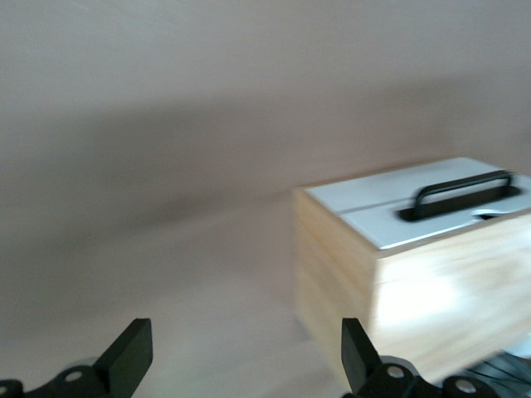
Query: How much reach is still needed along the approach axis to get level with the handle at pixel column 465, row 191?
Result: about 24.9 centimetres
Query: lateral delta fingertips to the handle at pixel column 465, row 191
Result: right: 26.1 centimetres
